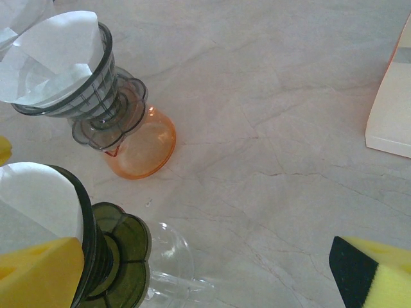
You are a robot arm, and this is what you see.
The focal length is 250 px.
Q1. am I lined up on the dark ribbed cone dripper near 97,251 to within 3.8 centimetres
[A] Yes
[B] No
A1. B

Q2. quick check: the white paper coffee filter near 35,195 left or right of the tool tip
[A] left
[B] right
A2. A

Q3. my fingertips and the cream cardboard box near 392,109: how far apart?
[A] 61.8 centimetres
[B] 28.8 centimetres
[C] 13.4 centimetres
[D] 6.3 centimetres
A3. B

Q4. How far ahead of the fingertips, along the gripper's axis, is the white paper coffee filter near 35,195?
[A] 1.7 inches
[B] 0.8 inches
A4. A

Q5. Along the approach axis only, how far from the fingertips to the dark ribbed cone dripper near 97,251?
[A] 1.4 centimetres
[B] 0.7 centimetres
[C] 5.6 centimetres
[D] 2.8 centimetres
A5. D

